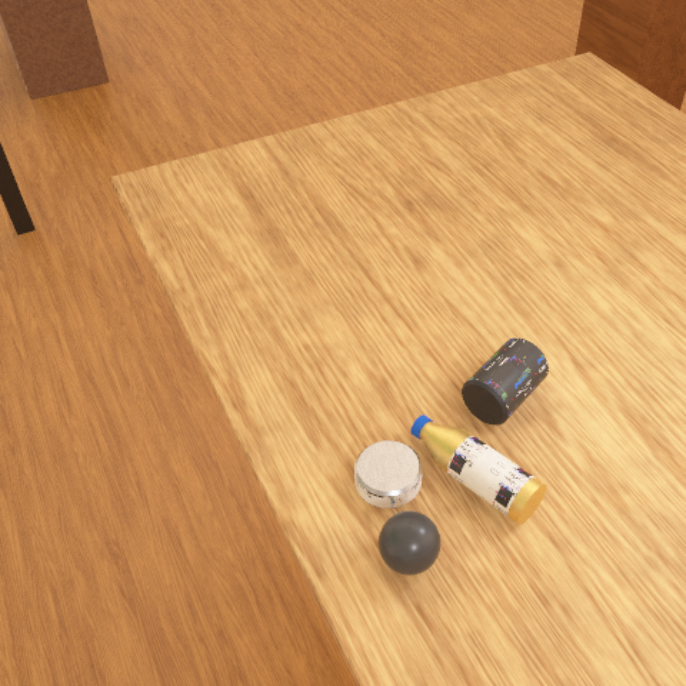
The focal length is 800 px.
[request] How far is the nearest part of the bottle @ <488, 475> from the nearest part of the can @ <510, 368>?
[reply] 1.9 in
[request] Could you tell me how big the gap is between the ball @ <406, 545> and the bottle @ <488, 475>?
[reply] 3.0 in
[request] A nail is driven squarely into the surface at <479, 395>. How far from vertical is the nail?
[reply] 89 deg
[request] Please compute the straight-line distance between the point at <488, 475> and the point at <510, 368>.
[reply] 6.4 in
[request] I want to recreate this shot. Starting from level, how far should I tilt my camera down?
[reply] 45 deg
